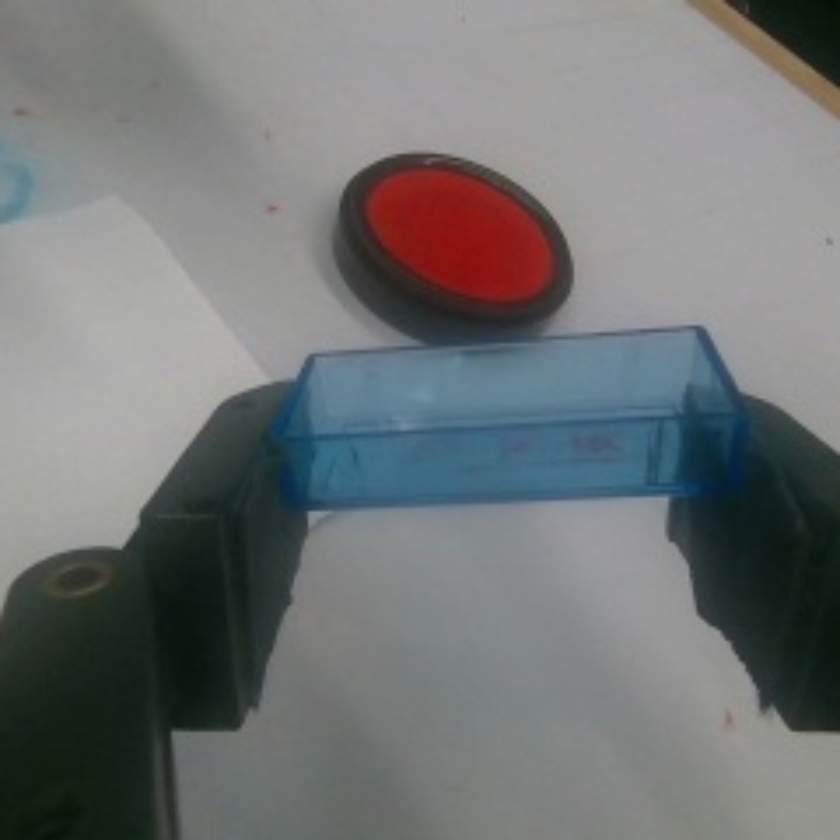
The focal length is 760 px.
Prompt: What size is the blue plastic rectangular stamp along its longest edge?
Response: 5 cm

